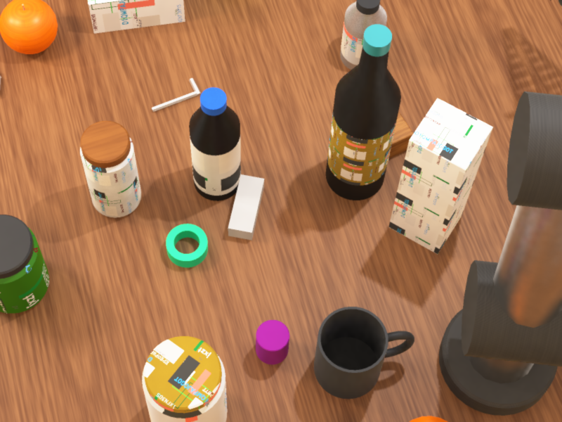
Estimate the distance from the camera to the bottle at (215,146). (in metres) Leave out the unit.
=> 1.37
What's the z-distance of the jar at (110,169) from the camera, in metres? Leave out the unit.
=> 1.36
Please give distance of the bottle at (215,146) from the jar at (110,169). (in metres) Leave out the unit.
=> 0.12
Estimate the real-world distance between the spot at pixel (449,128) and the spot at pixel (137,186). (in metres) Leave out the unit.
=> 0.40
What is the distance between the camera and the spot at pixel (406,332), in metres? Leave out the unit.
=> 1.33
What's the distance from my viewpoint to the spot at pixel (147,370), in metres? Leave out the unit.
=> 1.23
